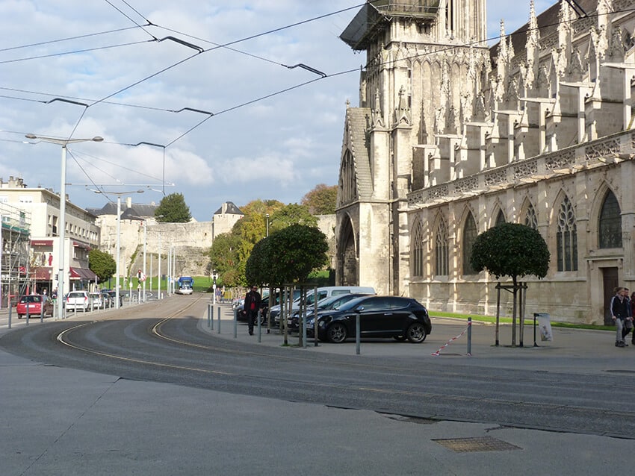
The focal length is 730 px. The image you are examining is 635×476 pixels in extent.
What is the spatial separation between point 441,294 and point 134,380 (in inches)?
1387

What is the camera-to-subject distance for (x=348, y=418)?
27.2ft

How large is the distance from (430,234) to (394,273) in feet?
22.1

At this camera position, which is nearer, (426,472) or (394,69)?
(426,472)

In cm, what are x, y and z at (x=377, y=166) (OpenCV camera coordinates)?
(448, -537, 5419)

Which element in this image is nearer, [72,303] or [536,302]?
[536,302]

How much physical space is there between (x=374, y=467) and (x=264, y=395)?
446 cm

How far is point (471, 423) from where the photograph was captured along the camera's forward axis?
8031 millimetres

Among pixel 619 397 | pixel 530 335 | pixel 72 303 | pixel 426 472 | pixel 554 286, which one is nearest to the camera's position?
pixel 426 472

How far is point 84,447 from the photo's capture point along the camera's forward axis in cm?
659

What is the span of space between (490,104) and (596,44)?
1371 cm

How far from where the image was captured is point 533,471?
5.80m

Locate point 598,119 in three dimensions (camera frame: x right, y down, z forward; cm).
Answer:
(1173, -494, 3033)

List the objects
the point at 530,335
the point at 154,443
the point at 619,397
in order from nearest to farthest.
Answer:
1. the point at 154,443
2. the point at 619,397
3. the point at 530,335

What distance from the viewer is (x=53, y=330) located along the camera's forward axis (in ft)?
90.4

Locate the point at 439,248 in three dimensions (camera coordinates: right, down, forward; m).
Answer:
(7.77, 0.69, 46.25)

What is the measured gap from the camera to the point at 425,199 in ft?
156

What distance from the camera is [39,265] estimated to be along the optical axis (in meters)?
67.6

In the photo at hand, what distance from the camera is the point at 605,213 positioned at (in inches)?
1146

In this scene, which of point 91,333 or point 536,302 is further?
point 536,302

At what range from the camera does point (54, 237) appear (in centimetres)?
7000

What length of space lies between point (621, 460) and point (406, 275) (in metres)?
45.2

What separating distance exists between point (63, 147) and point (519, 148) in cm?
2361
